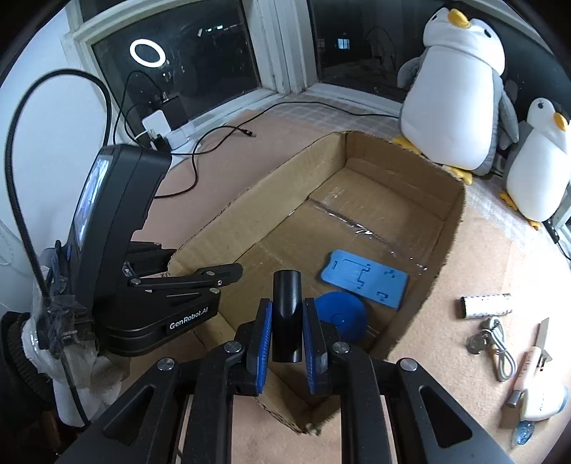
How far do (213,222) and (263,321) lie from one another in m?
0.117

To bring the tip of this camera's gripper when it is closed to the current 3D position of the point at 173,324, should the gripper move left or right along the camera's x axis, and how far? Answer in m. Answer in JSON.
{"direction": "left", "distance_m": 0.063}

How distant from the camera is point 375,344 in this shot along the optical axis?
15.4cm

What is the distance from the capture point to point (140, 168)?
7.4 cm

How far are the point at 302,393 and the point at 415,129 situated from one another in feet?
1.232

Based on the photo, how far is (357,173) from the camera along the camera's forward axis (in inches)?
10.71

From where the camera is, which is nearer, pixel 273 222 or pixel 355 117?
pixel 273 222

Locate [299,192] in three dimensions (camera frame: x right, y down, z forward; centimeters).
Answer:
(1.5, -6.4, 24.7)

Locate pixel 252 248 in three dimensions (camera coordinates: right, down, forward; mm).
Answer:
(-36, 0, 232)

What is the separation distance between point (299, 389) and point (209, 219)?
0.735ft

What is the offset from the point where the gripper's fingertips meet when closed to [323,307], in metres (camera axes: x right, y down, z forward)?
(0.028, 0.012, 0.042)

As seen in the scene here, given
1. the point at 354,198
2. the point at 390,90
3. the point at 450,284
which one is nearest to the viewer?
the point at 450,284

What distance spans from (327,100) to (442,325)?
20.52 inches

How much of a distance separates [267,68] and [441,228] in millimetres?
551

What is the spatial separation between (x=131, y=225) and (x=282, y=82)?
0.579m

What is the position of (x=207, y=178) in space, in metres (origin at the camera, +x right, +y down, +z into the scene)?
(-0.126, -0.111, 0.325)

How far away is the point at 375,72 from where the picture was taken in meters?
0.351

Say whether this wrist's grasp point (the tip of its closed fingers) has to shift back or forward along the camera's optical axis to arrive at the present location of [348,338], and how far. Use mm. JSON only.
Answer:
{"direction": "forward", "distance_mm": 25}

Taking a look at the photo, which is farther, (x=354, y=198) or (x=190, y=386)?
(x=354, y=198)

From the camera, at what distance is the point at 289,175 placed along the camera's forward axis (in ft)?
0.728

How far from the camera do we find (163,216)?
296mm

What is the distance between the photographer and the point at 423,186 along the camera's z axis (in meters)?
0.213

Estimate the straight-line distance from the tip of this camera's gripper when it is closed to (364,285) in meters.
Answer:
0.089

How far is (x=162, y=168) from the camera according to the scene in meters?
0.083

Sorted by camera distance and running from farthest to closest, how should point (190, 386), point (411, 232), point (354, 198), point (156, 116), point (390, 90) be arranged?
1. point (390, 90)
2. point (156, 116)
3. point (354, 198)
4. point (411, 232)
5. point (190, 386)

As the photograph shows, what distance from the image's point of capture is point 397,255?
20.1 centimetres

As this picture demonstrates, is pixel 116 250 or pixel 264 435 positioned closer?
pixel 116 250
